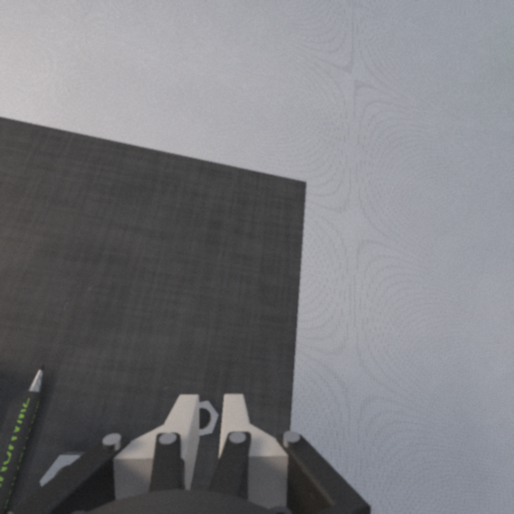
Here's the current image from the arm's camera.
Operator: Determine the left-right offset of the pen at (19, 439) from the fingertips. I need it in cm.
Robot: left 12.1 cm
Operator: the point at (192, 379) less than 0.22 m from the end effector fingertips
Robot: yes
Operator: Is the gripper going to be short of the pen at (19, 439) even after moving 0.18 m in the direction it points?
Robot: no
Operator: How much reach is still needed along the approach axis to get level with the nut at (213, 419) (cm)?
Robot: 9.1 cm
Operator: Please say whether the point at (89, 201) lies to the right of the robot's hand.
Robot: no
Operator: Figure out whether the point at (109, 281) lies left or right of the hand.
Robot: left
